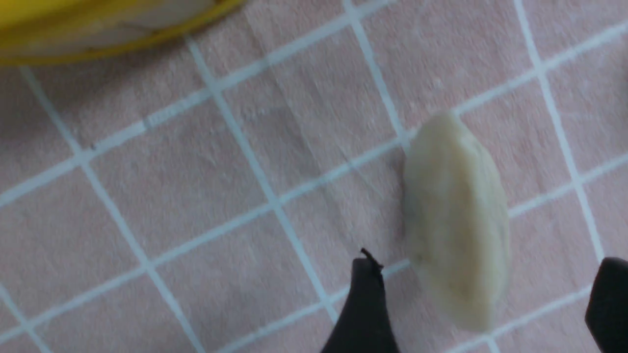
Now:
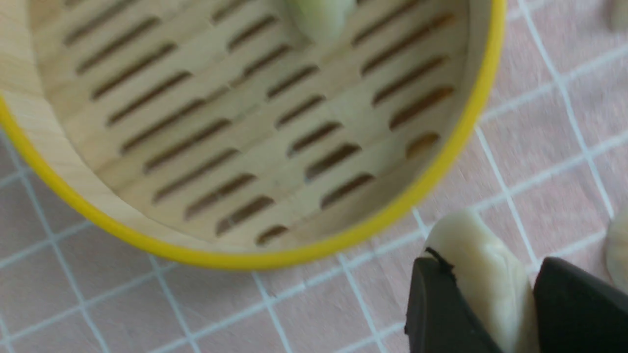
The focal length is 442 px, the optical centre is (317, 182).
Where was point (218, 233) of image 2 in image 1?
out of view
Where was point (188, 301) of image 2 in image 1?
out of view
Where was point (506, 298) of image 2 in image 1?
moved
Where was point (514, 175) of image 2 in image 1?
out of view
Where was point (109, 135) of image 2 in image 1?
out of view
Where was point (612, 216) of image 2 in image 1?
out of view
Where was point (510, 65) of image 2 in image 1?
out of view
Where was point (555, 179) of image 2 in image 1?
out of view
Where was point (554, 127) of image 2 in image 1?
out of view
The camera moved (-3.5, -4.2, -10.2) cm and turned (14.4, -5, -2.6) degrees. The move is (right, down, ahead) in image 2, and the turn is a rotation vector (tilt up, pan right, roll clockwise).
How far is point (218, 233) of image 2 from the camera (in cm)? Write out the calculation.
Same point in image 1: out of view, so can't triangulate
Depth ≈ 21.8 cm
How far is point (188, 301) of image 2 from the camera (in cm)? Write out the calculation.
Same point in image 1: out of view, so can't triangulate
Depth ≈ 24.7 cm
